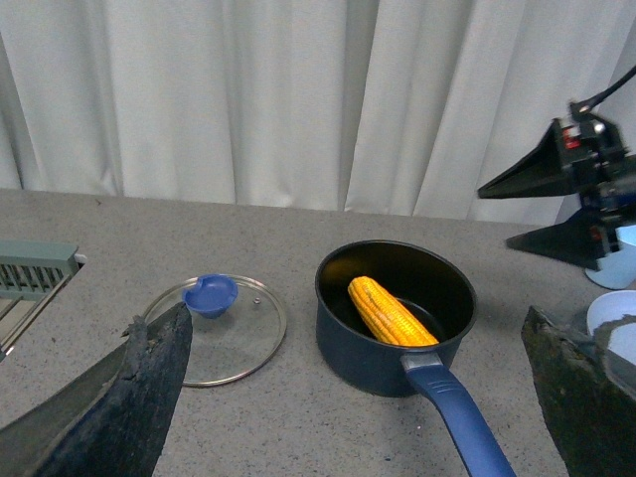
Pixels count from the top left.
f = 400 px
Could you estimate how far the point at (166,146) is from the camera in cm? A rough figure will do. 66
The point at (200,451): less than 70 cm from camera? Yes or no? yes
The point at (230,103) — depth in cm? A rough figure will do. 63
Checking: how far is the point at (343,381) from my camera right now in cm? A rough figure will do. 42
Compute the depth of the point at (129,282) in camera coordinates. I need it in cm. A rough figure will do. 53
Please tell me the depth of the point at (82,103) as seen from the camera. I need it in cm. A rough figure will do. 63
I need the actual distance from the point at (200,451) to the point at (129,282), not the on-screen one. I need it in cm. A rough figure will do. 27
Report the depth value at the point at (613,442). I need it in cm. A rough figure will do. 7
